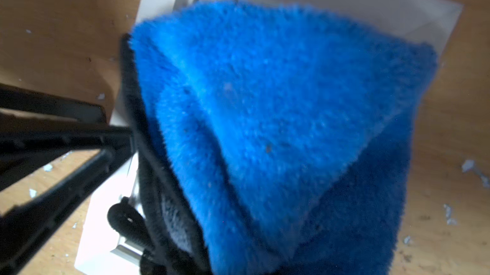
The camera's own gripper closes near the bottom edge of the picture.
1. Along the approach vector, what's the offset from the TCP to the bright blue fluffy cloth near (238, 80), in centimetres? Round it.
2cm
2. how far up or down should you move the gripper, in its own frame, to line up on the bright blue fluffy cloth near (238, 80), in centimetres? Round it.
up by 7cm
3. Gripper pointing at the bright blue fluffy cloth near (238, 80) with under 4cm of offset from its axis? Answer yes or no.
no
